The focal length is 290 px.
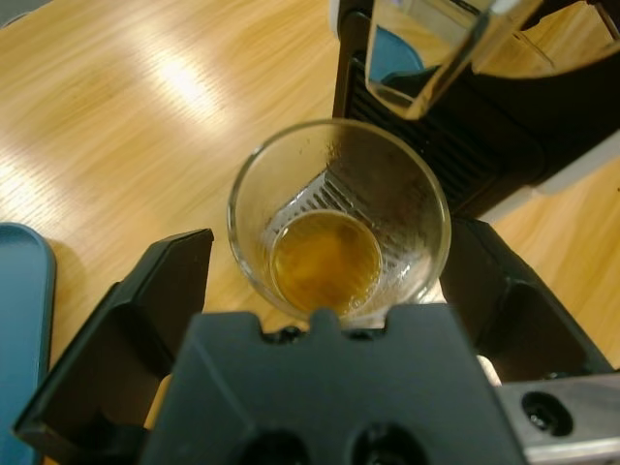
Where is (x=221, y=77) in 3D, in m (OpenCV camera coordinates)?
(-0.080, -0.147, 0.242)

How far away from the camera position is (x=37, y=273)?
18.0 cm

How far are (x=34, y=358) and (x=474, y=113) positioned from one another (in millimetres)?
254

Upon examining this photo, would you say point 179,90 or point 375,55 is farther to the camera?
point 179,90

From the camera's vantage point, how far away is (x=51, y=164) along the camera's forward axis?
207 millimetres

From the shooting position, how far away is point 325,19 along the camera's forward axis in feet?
0.889

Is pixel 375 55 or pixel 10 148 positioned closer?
pixel 375 55

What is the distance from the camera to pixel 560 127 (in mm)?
77

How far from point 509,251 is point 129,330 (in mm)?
106

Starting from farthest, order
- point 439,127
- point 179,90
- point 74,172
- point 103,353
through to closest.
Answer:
1. point 179,90
2. point 74,172
3. point 439,127
4. point 103,353

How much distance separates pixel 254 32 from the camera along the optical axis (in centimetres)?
26.0

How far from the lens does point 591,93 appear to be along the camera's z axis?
0.214ft

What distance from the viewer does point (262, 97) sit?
0.238 m

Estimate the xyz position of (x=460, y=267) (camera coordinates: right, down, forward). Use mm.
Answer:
(48, 5, 95)

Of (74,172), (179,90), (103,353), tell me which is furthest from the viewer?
(179,90)

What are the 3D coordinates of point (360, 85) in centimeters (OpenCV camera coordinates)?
(1.8, -6.7, 11.5)

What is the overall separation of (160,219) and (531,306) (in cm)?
21.0

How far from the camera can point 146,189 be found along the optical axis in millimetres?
206

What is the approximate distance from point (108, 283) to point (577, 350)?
0.743ft

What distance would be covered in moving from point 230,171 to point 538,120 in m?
0.187

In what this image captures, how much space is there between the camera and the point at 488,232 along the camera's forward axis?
0.091 meters

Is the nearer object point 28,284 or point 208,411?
point 208,411
